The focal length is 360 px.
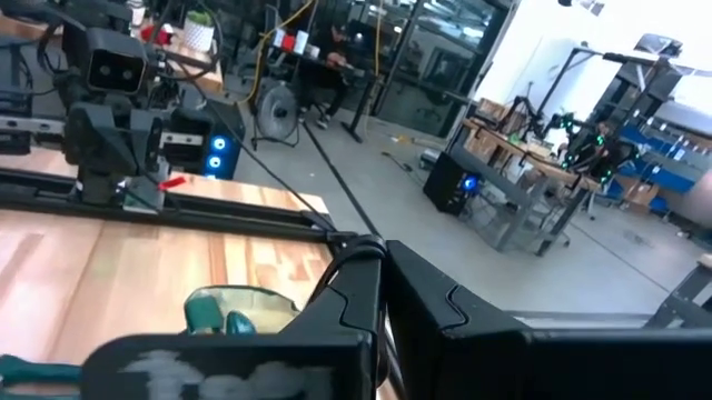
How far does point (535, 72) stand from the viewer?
466.9 centimetres

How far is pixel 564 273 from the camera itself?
311.4 centimetres

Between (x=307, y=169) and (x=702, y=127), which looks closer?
(x=307, y=169)

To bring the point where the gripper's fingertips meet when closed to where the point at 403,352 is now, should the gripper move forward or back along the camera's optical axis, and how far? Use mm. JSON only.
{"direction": "back", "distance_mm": 26}

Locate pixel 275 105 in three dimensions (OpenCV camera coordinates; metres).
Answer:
(-0.712, -0.831, 3.247)

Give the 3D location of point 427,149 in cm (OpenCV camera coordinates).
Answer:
(101.5, -66.6, 502.0)

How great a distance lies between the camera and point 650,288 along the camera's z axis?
3522mm

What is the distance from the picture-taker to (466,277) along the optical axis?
252.0cm

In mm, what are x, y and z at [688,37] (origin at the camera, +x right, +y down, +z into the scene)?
(3938, -1890, 4229)

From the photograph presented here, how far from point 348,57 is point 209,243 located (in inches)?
157.60

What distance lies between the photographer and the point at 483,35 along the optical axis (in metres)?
4.73

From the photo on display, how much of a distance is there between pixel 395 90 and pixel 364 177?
202.4 centimetres

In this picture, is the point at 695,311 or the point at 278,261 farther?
the point at 695,311

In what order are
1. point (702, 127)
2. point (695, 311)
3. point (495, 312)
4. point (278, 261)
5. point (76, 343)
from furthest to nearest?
1. point (702, 127)
2. point (695, 311)
3. point (278, 261)
4. point (76, 343)
5. point (495, 312)

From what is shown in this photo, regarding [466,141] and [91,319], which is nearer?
[91,319]

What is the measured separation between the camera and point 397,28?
449.8 cm

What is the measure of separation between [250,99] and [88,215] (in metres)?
3.33

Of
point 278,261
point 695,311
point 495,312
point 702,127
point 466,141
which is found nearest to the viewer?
point 495,312

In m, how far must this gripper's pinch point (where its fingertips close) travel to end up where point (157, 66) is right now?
0.35

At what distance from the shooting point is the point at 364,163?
12.271 ft

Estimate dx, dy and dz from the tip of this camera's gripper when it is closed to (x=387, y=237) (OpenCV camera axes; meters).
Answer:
(0.230, 0.272, 2.526)

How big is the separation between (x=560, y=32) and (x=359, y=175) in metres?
3.34

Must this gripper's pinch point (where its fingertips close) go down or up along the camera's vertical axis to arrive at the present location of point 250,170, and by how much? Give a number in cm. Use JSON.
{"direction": "up", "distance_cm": 21.4}

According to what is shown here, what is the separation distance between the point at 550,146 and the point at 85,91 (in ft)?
11.95

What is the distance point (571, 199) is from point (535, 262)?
2.118 feet

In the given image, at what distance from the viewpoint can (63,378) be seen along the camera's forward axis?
306 mm

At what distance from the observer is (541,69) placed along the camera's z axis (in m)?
4.64
